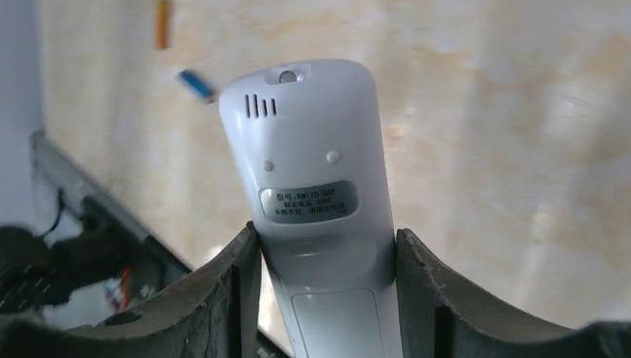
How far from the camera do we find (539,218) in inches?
7.78

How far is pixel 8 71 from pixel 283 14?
0.559 meters

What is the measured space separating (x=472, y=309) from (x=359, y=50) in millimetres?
201

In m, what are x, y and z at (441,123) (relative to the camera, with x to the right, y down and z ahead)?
(0.069, -0.031, 0.224)

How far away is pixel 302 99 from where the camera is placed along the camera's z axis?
0.109 metres

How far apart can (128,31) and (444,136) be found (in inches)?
14.09

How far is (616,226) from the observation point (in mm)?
176

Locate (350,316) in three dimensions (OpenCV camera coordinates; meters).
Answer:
(0.012, 0.046, 0.139)

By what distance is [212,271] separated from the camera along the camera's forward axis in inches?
4.06

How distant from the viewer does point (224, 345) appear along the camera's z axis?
8.6 cm

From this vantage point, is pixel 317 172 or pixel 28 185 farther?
pixel 28 185

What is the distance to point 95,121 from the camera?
0.525m

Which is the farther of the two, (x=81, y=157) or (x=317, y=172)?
(x=81, y=157)

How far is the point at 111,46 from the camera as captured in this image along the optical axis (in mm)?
465

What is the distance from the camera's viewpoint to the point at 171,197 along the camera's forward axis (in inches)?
17.10

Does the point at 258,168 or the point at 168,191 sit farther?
the point at 168,191

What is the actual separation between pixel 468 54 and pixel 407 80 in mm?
37

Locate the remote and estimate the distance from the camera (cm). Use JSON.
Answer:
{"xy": [320, 225], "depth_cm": 12.3}
